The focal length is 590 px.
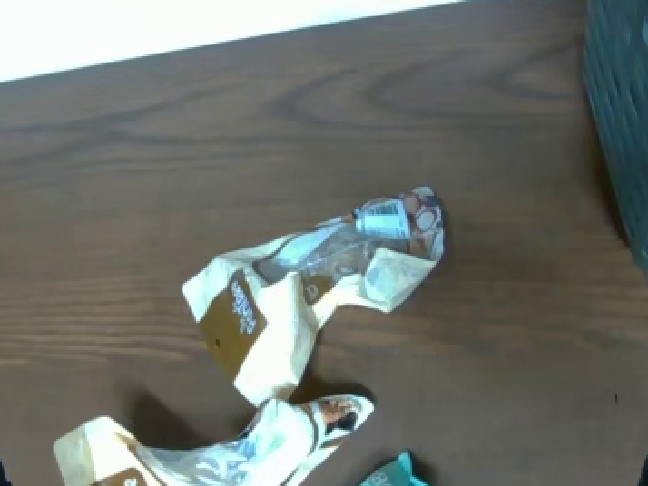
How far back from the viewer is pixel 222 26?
2.040 ft

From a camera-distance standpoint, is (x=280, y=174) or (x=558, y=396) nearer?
(x=558, y=396)

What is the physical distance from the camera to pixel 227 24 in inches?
24.38

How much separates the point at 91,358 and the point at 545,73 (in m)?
0.468

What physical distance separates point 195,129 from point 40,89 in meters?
0.223

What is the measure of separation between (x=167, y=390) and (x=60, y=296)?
6.03 inches

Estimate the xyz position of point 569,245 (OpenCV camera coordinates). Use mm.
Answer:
(185, 3, 459)

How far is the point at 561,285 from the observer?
446 millimetres

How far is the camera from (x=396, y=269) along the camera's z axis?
41.4cm

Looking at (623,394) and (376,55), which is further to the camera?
(376,55)

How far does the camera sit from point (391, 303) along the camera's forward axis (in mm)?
434

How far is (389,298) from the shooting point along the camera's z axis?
430 millimetres

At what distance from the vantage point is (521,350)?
0.430 meters

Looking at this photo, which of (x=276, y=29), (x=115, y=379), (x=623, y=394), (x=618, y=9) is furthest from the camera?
(x=276, y=29)

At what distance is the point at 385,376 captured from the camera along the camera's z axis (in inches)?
17.39

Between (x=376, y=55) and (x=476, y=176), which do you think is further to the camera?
(x=376, y=55)

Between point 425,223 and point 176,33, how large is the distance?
35.6 centimetres

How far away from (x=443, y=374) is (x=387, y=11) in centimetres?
37.0

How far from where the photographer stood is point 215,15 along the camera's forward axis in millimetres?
610

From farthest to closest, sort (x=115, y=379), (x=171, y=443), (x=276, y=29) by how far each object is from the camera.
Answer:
(x=276, y=29) > (x=115, y=379) > (x=171, y=443)

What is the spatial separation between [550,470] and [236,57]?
18.97 inches

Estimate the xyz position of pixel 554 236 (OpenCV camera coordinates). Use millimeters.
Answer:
(176, -4, 465)

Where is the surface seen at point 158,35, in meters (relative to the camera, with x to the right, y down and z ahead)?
(-0.178, -0.222, 0.633)
